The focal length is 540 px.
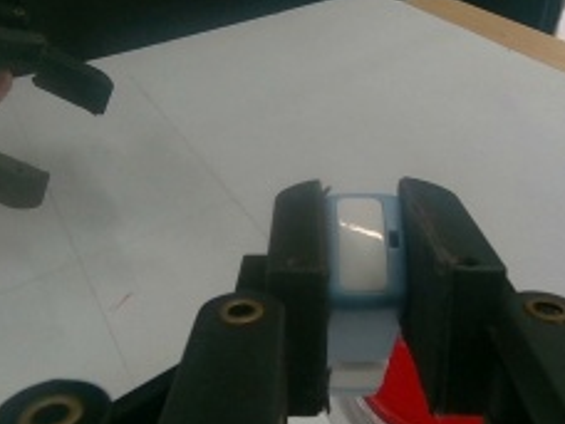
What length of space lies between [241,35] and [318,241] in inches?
18.19

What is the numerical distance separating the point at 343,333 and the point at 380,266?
0.045ft

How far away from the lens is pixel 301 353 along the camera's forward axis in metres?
0.077

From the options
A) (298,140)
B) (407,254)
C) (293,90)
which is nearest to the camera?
(407,254)

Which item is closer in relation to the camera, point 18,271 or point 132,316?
point 132,316

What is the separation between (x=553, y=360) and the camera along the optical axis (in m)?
0.059

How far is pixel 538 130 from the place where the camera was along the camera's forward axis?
0.361m

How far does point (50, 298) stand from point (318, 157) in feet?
0.581

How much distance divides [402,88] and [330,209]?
346 mm

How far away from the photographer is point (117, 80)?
1.478 feet

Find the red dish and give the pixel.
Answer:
(422, 412)

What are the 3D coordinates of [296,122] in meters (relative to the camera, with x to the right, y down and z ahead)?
(0.010, -0.065, 0.388)

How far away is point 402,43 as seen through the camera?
18.83 inches

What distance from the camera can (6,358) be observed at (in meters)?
0.250

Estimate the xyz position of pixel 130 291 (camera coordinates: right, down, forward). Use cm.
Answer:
(-7.6, 3.9, 27.5)

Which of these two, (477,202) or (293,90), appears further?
(293,90)

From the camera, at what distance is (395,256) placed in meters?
0.090

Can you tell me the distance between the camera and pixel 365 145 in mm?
361
